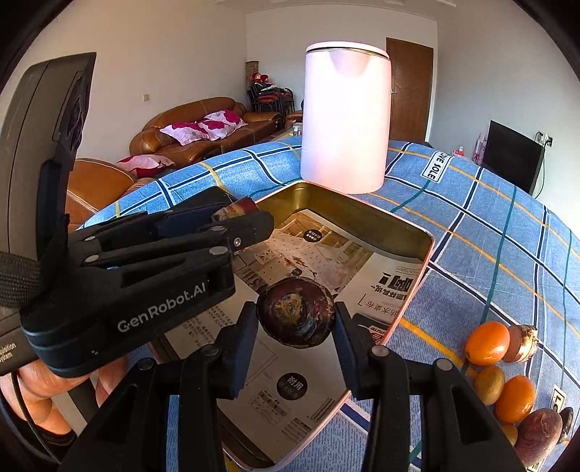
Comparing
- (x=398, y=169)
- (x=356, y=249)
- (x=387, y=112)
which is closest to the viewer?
(x=356, y=249)

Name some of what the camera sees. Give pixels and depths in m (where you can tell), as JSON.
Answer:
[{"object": "tin tray", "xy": [366, 214], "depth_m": 0.197}, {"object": "blue checked cloth", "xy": [489, 236]}, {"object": "pink kettle", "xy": [346, 119], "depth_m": 0.241}]

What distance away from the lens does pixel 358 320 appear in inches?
6.02

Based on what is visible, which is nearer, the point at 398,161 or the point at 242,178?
the point at 242,178

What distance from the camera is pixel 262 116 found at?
2.86 metres

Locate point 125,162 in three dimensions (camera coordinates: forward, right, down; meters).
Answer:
(0.981, -1.002, -0.527)

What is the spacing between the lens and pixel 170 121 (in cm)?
186.5

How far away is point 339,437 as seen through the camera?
0.308 feet

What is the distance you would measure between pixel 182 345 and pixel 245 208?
0.357ft

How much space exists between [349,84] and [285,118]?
11.136ft

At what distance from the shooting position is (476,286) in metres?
0.17

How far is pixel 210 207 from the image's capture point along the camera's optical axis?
0.501 feet

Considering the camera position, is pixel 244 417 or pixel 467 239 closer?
pixel 244 417

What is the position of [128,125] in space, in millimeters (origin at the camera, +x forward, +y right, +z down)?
(1593, -1740, -1321)

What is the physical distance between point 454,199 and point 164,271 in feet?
1.23

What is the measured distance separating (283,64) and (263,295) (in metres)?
4.51

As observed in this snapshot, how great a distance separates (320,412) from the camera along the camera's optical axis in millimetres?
104

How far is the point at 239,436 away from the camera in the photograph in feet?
0.31
